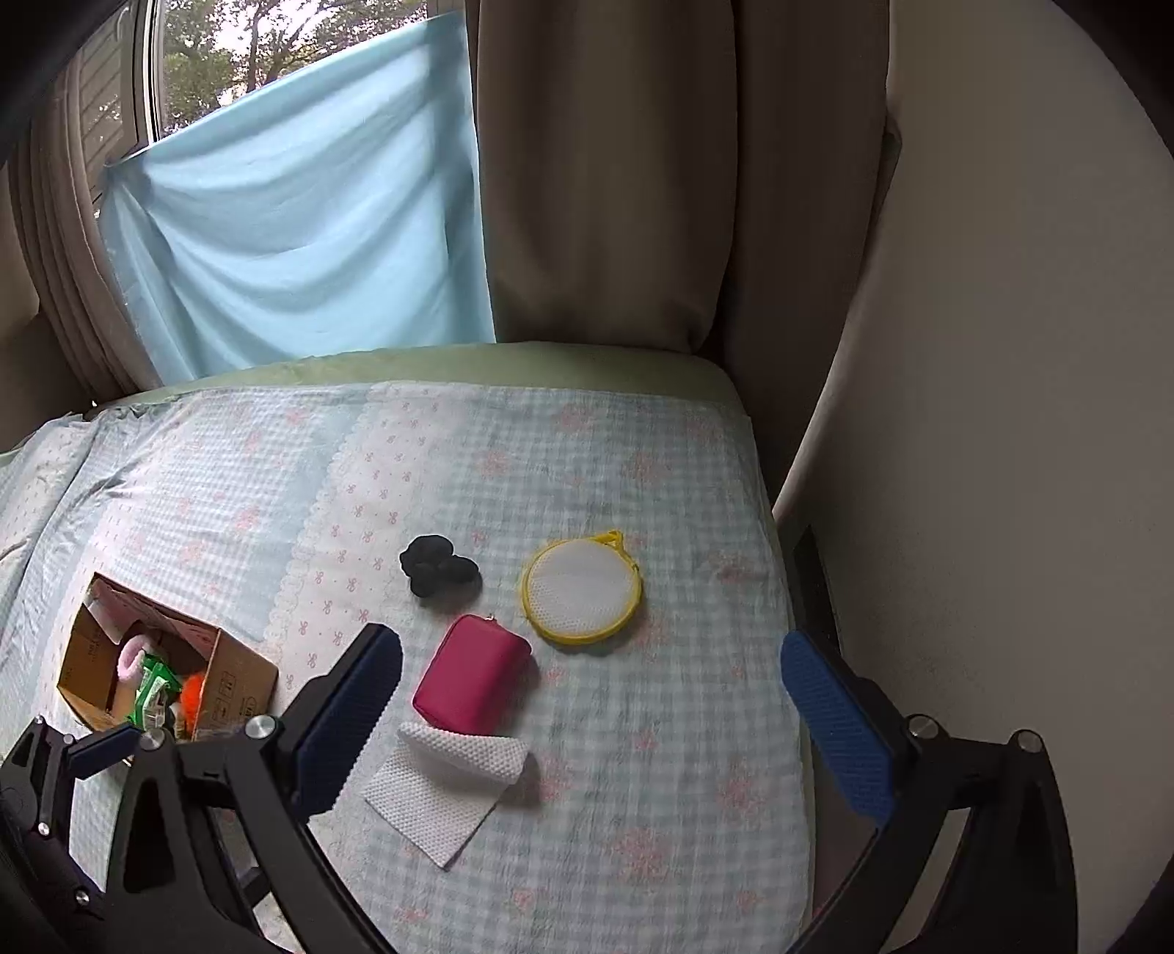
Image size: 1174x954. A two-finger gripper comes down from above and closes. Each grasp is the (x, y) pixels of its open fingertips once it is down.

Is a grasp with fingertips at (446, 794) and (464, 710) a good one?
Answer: Yes

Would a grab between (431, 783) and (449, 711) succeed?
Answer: Yes

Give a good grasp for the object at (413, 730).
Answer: [[456, 787], [463, 721]]

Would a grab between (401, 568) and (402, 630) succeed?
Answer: No

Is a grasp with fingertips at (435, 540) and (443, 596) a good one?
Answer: Yes

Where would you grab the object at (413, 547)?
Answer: [[396, 569], [465, 548]]

